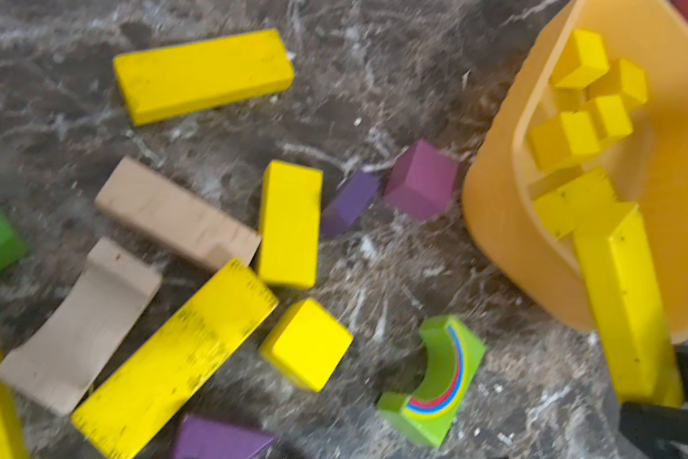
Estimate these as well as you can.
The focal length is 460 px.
If a robot asked for the item further right, in the camera's view, chose wrongly, which did it take, the slim yellow bar at (123, 415) or the small yellow cube at (308, 341)?
The slim yellow bar.

If you removed whichever of the slim yellow bar at (123, 415) or the small yellow cube at (308, 341) is further right in the image, which would remain?
The slim yellow bar.

Turn the image a quarter turn anticlockwise: which of the small yellow cube at (308, 341) or the slim yellow bar at (123, 415) is then nearer the right-hand edge?
The slim yellow bar.

Cropping in from just one edge, from which edge, top or bottom, would the purple triangle at (222, 445) survive longer than the small yellow cube at (308, 341)?
Top.

